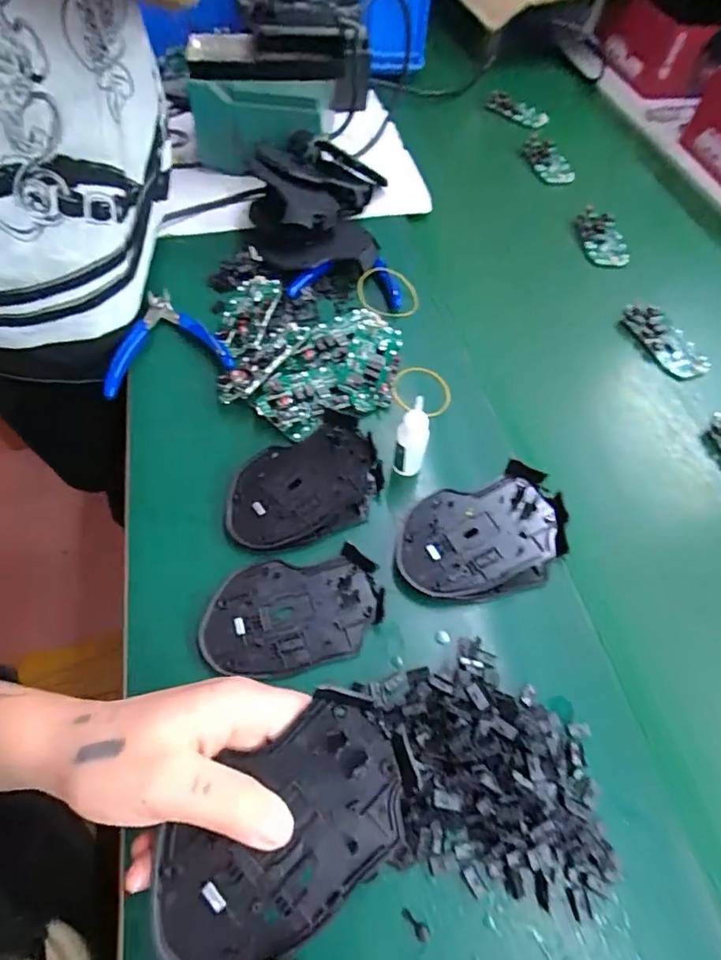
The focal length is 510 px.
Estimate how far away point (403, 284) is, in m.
0.483
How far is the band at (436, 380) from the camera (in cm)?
43.6
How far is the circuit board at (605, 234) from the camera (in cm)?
57.0
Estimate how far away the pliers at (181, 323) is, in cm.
45.2
